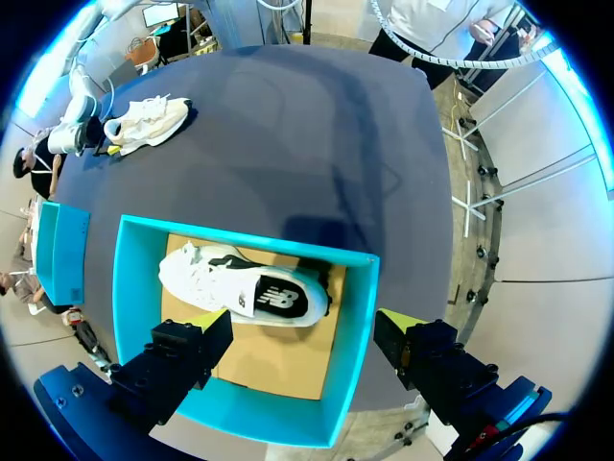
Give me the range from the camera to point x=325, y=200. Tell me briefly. Point x=325, y=200 lies at roughly 0.365 meters from the camera.
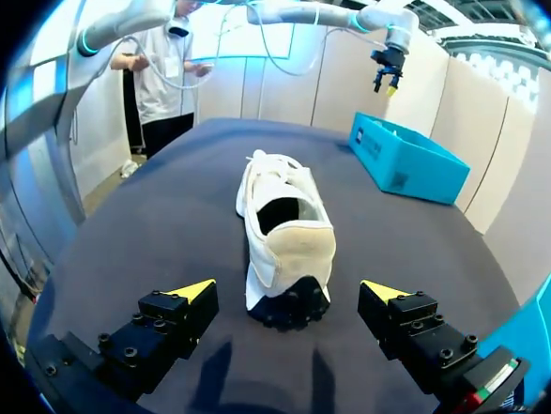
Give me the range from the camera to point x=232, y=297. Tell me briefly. Point x=232, y=297 lies at roughly 0.206 meters from the camera.
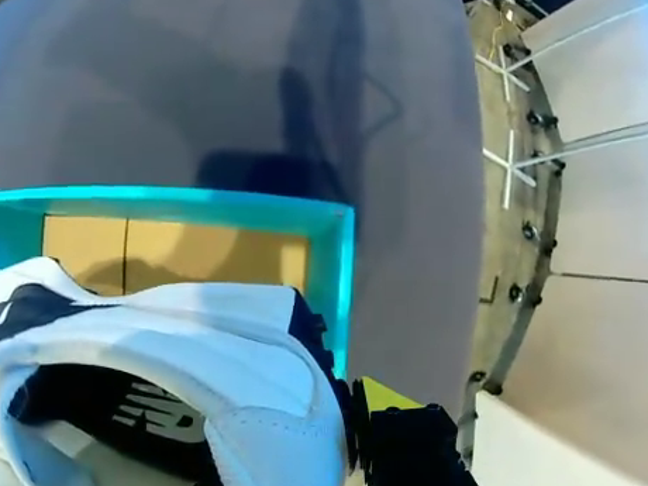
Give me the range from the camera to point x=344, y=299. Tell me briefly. Point x=344, y=299 lies at roughly 0.190 meters from the camera.
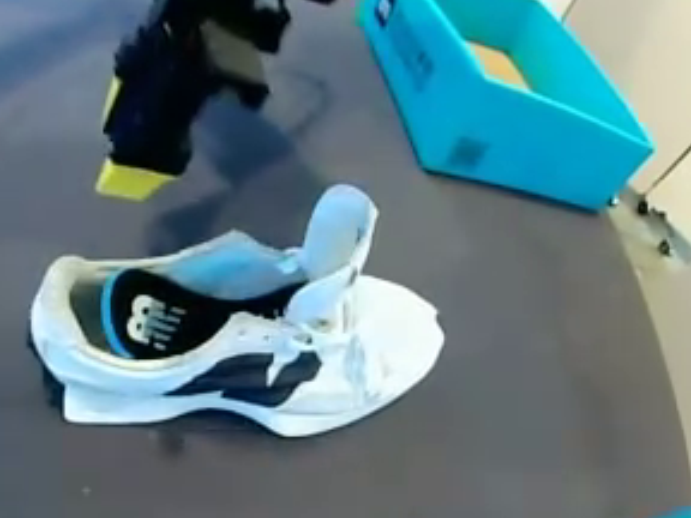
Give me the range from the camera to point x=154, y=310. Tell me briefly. Point x=154, y=310 lies at roughly 0.289 meters from the camera.
